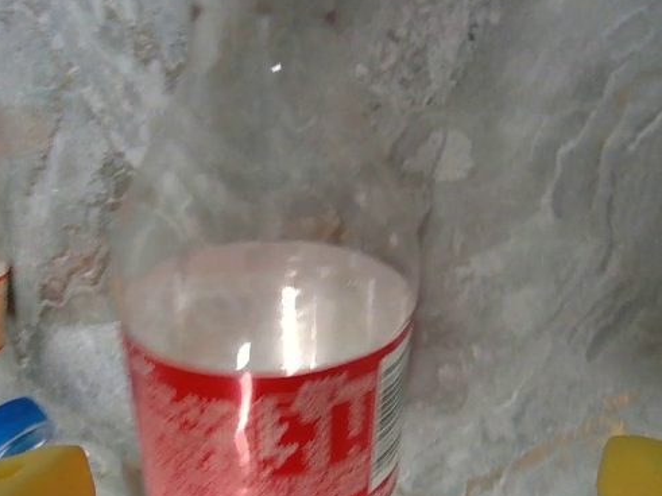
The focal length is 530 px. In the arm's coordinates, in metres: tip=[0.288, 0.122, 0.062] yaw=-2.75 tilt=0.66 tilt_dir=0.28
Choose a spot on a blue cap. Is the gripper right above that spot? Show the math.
Blue cap: pixel (14, 426)
Where the gripper would land: (462, 353)
Gap right in the image ≈ -0.192 m
Gap up in the image ≈ -0.083 m
Image right, in the arm's axes = (cos(yaw), sin(yaw)) = (cos(-2.75), sin(-2.75)) = (-0.924, -0.382)
Image up, in the arm's axes = (-sin(yaw), cos(yaw)) = (0.382, -0.924)
Move = gap right × image right + gap up × image up = -0.192 × (-0.924, -0.382) + (-0.083) × (0.382, -0.924) = (0.146, 0.150) m
New position = tip + move = (0.288, 0.122) + (0.146, 0.150) = (0.434, 0.272) m
Distance to move = √(0.146² + 0.150²) = 0.209 m
Lined up (within 0.02 m)? 0.209 ≥ 0.02, so no
